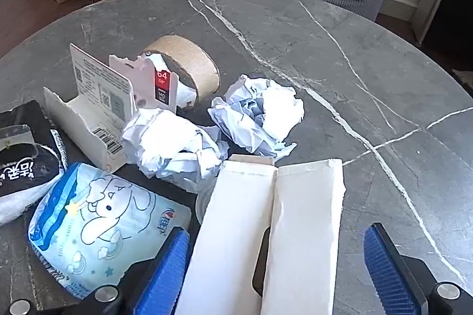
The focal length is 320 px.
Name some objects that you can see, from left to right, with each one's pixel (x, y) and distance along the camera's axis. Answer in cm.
- blue tissue pack: [94, 223], 13.3 cm
- opened paper box: [95, 120], 18.7 cm
- crumpled white paper: [165, 145], 13.2 cm
- brown tape roll: [194, 67], 18.0 cm
- crumpled white paper: [258, 114], 16.8 cm

